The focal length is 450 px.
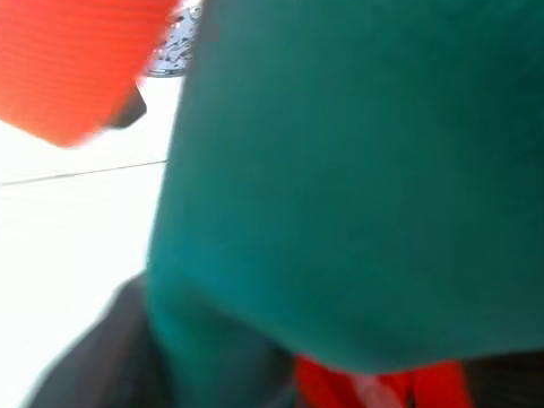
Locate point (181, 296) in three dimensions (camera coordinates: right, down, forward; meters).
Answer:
(-0.014, 0.014, 0.067)

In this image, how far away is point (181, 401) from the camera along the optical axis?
7.9cm

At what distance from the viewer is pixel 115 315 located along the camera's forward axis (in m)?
0.08

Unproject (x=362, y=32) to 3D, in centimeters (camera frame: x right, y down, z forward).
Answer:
(1.0, -1.8, 4.8)

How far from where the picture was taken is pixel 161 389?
0.07 m

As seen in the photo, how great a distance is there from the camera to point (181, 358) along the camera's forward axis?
0.07 m

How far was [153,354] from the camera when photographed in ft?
0.23

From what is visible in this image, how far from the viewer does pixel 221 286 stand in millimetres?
64

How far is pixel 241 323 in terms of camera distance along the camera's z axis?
0.220 ft

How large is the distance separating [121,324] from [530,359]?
0.213 feet

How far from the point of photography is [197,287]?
6.6 centimetres

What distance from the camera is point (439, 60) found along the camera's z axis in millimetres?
48

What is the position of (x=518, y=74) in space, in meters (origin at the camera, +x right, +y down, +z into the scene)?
(0.027, -0.014, 0.047)
